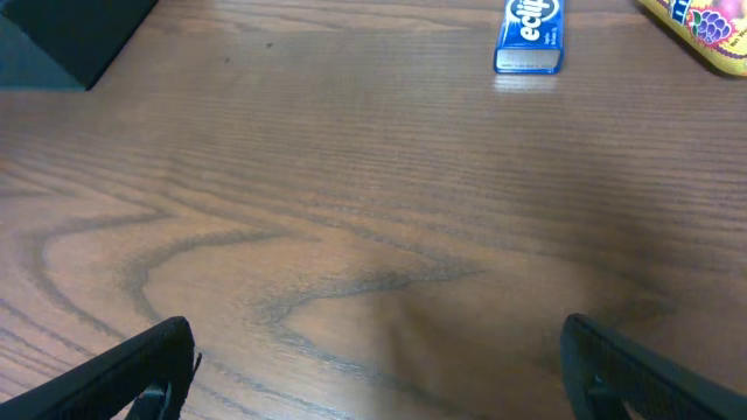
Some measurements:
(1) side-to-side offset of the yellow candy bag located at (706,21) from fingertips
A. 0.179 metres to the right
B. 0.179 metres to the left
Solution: A
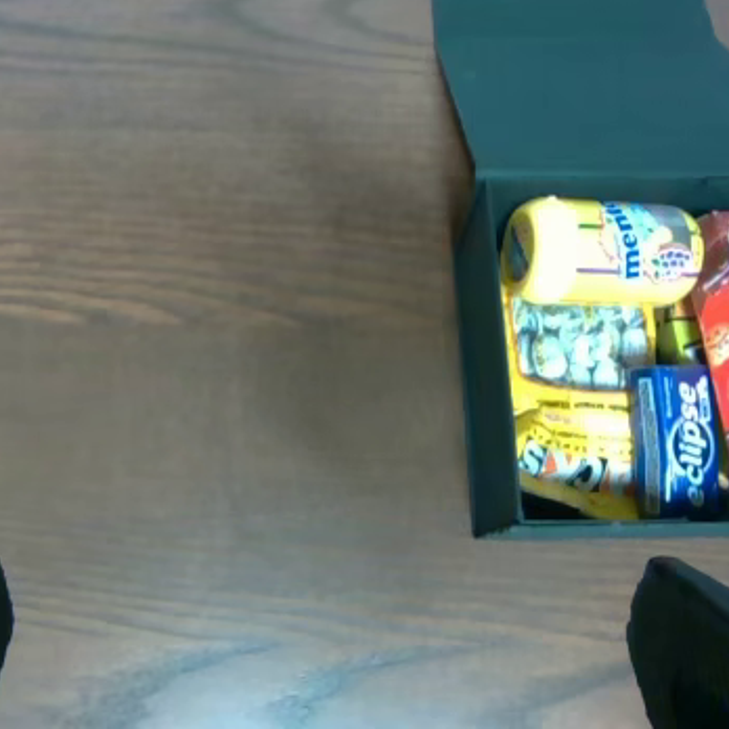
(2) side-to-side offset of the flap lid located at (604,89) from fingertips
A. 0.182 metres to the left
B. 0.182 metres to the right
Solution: B
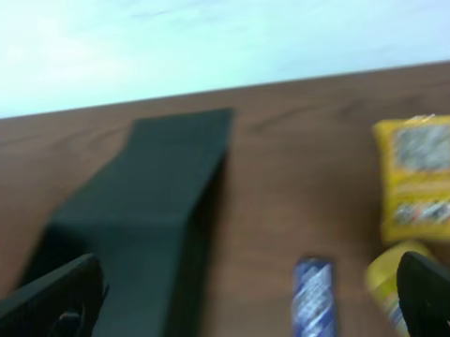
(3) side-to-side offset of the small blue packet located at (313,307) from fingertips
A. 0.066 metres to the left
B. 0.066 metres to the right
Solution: B
